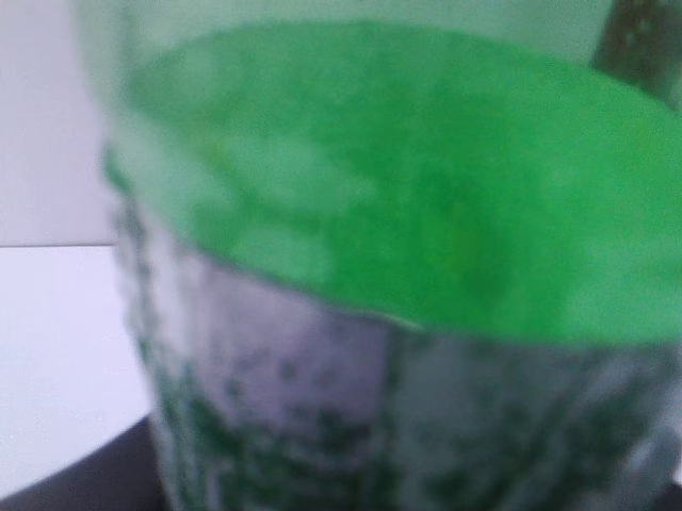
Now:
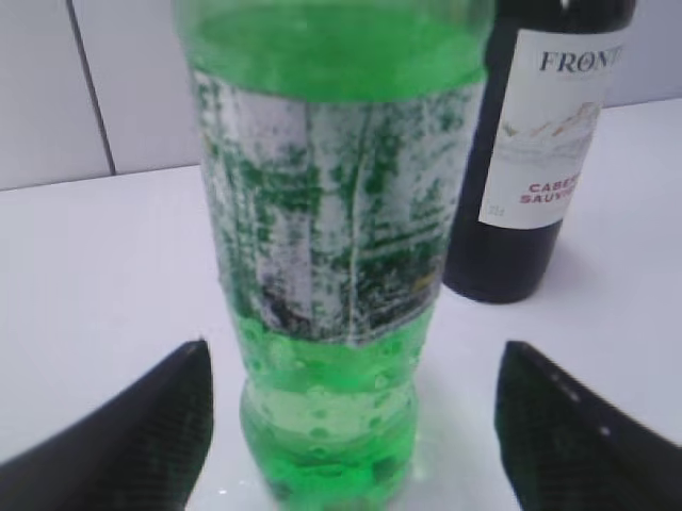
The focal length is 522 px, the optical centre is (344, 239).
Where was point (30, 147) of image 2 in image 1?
[53, 209]
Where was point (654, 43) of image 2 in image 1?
out of view
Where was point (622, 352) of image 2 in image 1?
out of view
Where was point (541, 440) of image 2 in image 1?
on the gripper
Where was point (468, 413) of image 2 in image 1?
out of view
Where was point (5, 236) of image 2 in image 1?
[8, 299]
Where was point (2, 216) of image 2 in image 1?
[10, 275]
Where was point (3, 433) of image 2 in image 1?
out of view
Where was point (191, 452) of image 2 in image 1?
on the gripper
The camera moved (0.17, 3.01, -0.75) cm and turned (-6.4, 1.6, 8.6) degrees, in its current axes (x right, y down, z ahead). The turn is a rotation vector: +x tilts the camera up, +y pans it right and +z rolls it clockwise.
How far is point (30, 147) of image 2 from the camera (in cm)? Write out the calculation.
In image 1: (53, 209)
Lens distortion: small
Without the rotation = (53, 209) rotated by (6.4, -1.6, -8.6) degrees = (25, 195)
Disparity in y = 195 - 147 = 48 px
Pixels from centre = 195 - 239 = -44 px
Depth = (focal length * move down - pixels from centre * move ahead) / disparity = (522 * 3.01 - (-44) * (-0.75)) / 48 = (1571.22 - 33) / 48 = 1538.22 / 48 = 32.0 cm
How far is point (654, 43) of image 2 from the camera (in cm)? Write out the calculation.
In image 1: out of view, so can't triangulate
Depth by eye ≈ 44.4 cm
